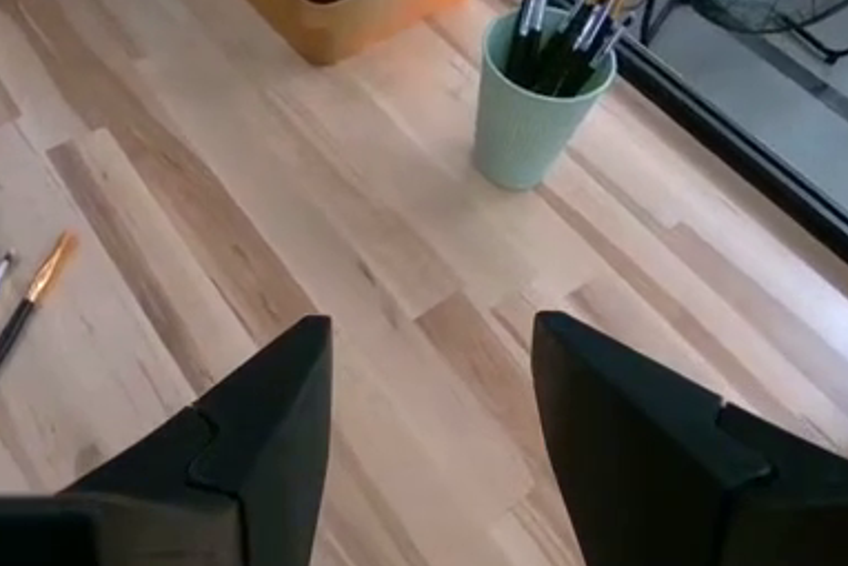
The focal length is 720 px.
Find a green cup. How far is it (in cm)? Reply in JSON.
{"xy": [527, 123], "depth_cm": 44.0}
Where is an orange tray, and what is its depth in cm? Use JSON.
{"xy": [329, 29], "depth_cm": 52.9}
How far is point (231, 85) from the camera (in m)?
0.548
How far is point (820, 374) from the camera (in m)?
0.447
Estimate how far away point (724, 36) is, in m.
1.918
